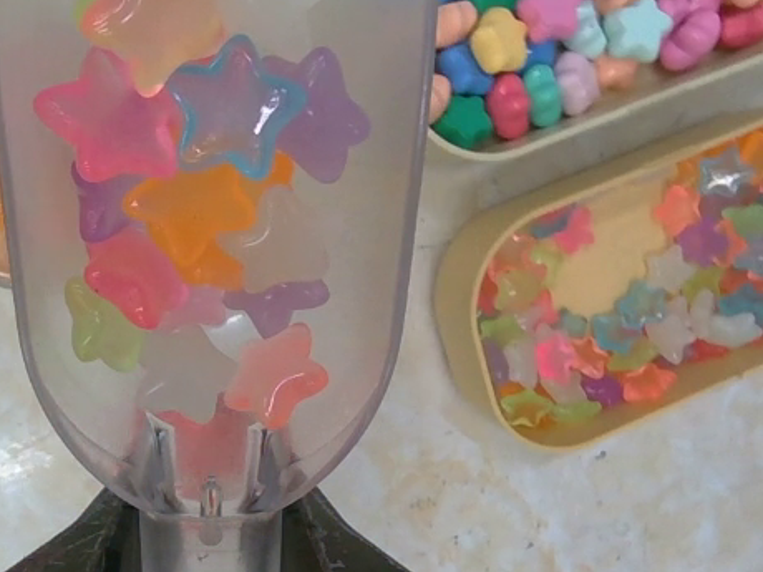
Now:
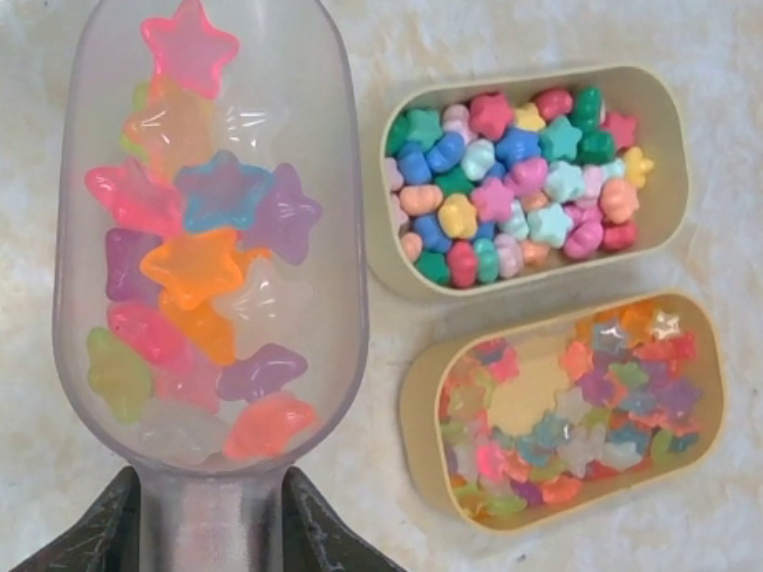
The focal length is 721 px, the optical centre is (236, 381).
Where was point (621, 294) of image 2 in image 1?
[746, 111]
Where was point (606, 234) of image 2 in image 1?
[725, 27]
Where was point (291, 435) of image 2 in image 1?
moved
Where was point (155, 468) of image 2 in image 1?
moved
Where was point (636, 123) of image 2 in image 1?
out of view
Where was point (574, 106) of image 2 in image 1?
out of view
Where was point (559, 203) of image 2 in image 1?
out of view
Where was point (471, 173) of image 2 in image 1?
out of view
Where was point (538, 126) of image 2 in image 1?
out of view
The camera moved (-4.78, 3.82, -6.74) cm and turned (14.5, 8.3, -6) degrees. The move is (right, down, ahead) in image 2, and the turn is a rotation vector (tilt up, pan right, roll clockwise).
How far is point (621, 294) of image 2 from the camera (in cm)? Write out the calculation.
Same point in image 1: (746, 111)
Lens distortion: too large to triangulate
Depth ≈ 43.3 cm
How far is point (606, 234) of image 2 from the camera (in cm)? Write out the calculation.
Same point in image 1: (725, 27)
Lens distortion: too large to triangulate
Depth ≈ 40.4 cm
